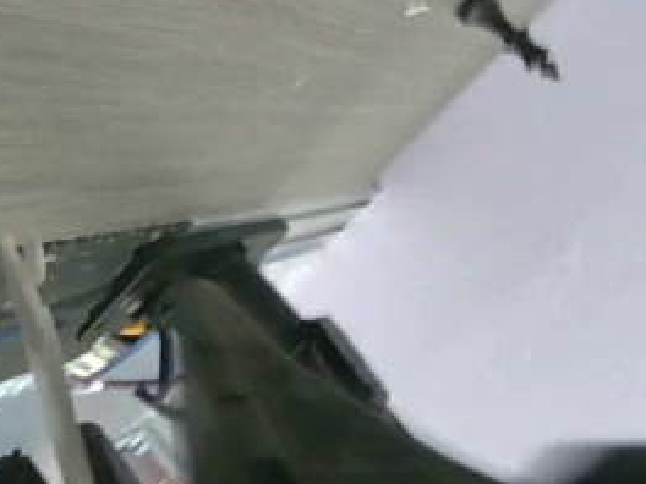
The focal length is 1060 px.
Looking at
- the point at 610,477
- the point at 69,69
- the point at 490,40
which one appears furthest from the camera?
the point at 490,40

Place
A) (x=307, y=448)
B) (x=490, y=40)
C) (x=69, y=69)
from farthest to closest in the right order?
(x=490, y=40)
(x=69, y=69)
(x=307, y=448)

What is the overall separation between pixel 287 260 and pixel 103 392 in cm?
25.1

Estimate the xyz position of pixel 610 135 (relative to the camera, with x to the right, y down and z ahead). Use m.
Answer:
(0.202, -0.080, 0.830)

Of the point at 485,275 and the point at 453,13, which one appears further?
the point at 485,275

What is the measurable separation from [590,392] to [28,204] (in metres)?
0.581

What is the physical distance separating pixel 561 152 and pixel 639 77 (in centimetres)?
7.6

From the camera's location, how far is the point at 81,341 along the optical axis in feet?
1.828

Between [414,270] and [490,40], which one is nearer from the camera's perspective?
[490,40]

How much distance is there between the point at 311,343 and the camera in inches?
22.99

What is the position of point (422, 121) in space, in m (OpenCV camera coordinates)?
(0.069, -0.091, 0.812)

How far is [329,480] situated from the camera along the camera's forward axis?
74mm

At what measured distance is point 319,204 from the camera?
0.780m

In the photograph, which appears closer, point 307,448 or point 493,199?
point 307,448

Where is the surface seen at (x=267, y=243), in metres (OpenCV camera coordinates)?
(-0.037, 0.000, 0.690)

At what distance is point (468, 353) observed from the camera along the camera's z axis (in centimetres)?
88.7

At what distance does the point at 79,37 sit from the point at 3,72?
28 mm

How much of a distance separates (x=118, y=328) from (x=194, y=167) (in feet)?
0.429

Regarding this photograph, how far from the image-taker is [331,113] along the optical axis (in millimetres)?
593

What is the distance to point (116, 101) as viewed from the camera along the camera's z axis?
361mm

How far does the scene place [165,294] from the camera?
0.571 metres

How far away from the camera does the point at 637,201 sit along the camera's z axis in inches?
32.73

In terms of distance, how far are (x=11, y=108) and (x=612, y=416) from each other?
648mm
